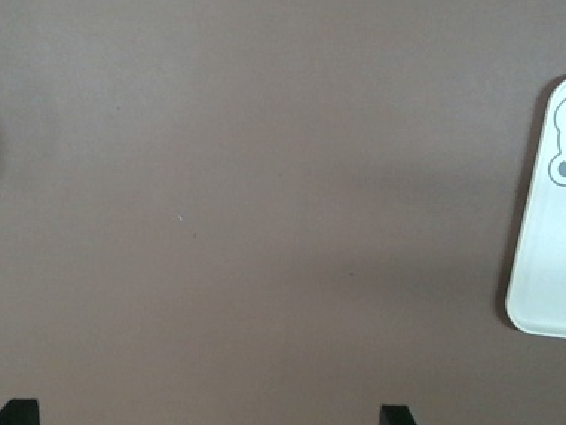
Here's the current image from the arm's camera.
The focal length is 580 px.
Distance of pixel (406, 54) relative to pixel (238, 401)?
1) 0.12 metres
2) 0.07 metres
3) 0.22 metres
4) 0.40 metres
4
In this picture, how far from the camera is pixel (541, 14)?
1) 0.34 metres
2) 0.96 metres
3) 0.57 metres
3
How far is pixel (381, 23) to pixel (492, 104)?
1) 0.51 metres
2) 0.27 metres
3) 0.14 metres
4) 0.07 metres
3
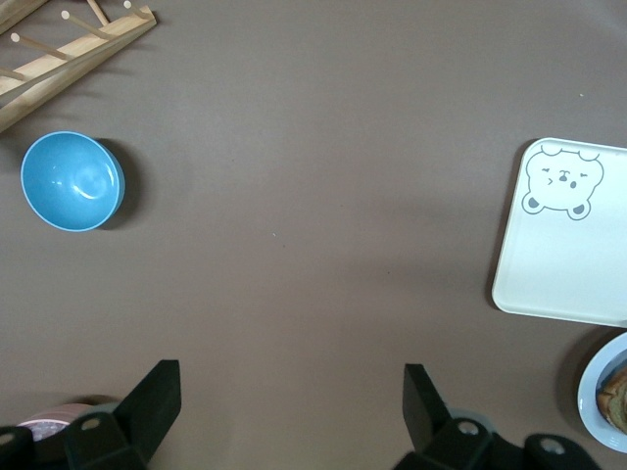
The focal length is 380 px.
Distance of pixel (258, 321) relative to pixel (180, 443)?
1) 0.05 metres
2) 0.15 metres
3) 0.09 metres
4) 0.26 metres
4
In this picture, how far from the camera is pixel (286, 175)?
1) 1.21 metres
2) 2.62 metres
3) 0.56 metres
3
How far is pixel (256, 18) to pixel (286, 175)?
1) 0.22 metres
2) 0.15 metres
1
